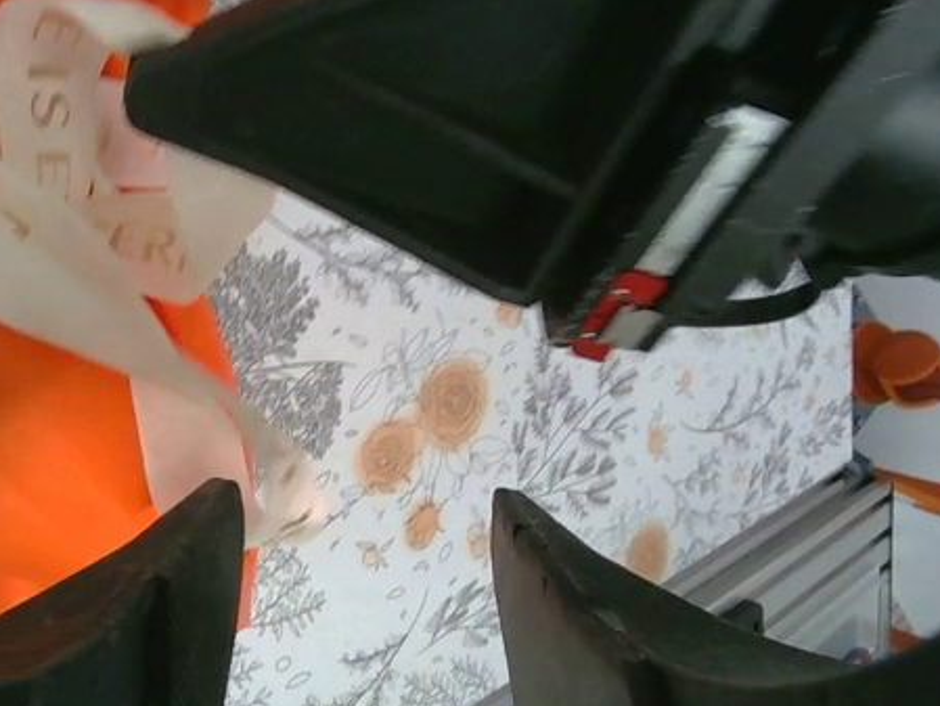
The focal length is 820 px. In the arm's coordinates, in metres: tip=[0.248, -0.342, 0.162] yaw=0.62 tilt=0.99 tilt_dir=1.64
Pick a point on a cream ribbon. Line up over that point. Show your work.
Cream ribbon: pixel (95, 208)
Going straight down, the gripper lands at: (216, 463)
Offset right in the picture ≈ -0.031 m
Offset up in the picture ≈ 0.056 m
Picture right, in the arm's axes = (cos(yaw), sin(yaw)) = (cos(0.62), sin(0.62)) = (0.814, 0.581)
Picture up, in the arm's axes = (-sin(yaw), cos(yaw)) = (-0.581, 0.814)
Move = offset right * picture right + offset up * picture up = -0.031 * (0.814, 0.581) + 0.056 * (-0.581, 0.814) = (-0.058, 0.028) m
Target = tip + move = (0.248, -0.342) + (-0.058, 0.028) = (0.190, -0.314) m
Distance to move = sqrt((-0.058)^2 + 0.028^2) = 0.064 m
Lined up already (within 0.02 m)? 0.064 >= 0.02, so no
